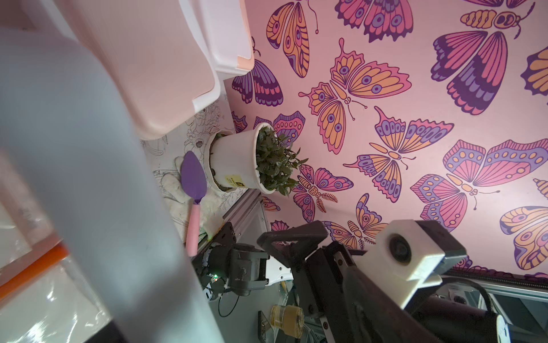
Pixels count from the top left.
Prompt: What distance is pixel (479, 176) from the camera at? Reply in plain English.
Response: About 17.9 inches from the camera.

Prompt: What distance is pixel (292, 186) from the camera at? Reply in plain English.
Response: About 18.9 inches from the camera.

Prompt: What distance is pixel (411, 35) from the camera at? Reply in plain English.
Response: About 16.2 inches from the camera.

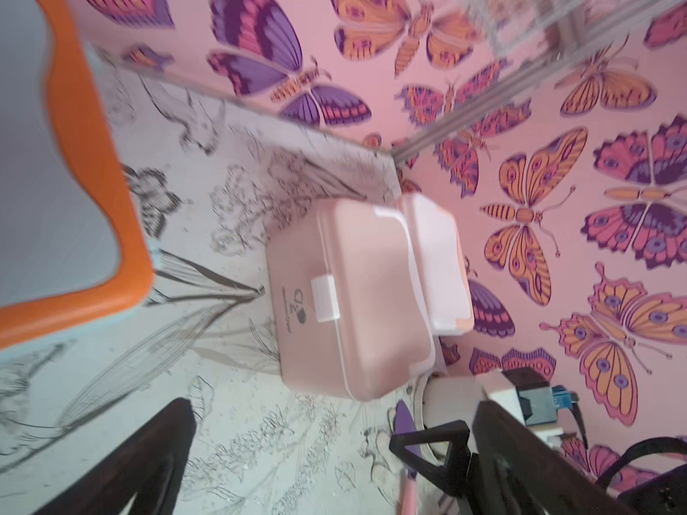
Prompt: What distance is pixel (20, 37) from the camera at? Reply in plain English.
Response: About 6.1 inches from the camera.

Prompt: What distance is pixel (503, 491) from the camera at? Reply in plain English.
Response: About 3.4 inches from the camera.

Prompt: What distance is pixel (56, 71) from the camera at? Reply in plain English.
Response: About 6.4 inches from the camera.

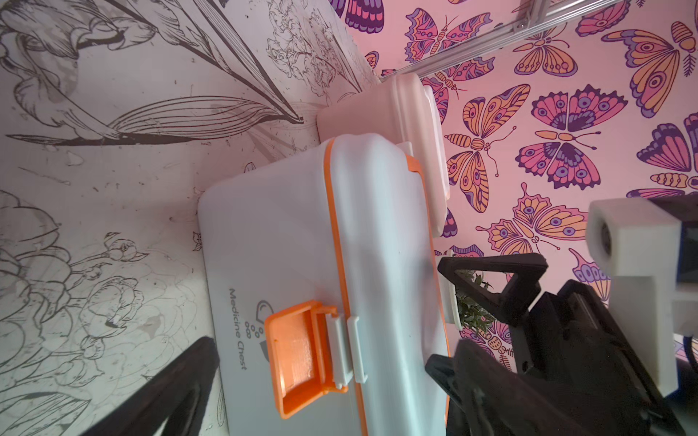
Prompt: What distance is pixel (337, 290) from the camera at? Reply in plain English.
Response: About 5.3 inches from the camera.

Prompt: What distance is pixel (345, 172) from the camera at? Reply in plain English.
Response: About 5.2 inches from the camera.

Prompt: What distance is pixel (381, 148) from the camera at? Reply in plain English.
Response: About 5.5 inches from the camera.

